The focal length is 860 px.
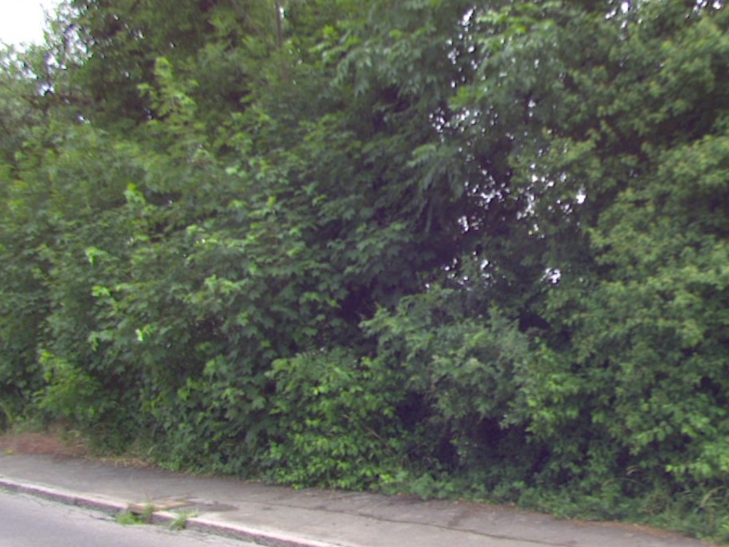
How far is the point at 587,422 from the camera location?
798 cm

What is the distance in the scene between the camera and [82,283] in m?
13.5

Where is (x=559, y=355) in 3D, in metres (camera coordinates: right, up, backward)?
(1.87, -0.75, -8.03)

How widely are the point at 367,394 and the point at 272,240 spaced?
2.33 meters

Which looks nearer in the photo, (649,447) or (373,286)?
(649,447)

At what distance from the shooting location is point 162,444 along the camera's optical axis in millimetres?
13313

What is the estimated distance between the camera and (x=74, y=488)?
11.2 meters

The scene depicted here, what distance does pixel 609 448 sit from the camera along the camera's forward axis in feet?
25.3

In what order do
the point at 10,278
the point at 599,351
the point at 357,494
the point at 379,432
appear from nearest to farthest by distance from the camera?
the point at 599,351, the point at 357,494, the point at 379,432, the point at 10,278

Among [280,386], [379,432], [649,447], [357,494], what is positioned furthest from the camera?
[280,386]

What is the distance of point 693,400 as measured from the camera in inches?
270

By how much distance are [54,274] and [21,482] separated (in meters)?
4.48

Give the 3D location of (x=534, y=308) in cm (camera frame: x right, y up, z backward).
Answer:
(197, -39, -975)

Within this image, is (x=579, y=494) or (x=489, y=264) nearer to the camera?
(x=579, y=494)

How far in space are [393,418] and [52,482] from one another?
5.08 m

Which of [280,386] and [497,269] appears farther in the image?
[280,386]

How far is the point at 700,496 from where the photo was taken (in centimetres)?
733

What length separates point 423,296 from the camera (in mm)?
9544

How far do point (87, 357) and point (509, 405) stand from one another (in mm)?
8214

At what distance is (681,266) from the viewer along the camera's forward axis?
6841 mm

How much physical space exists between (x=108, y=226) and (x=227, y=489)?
4928 millimetres

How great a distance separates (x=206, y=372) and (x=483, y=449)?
4392 mm

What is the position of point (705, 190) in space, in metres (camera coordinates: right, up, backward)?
(2.94, 0.70, -7.24)
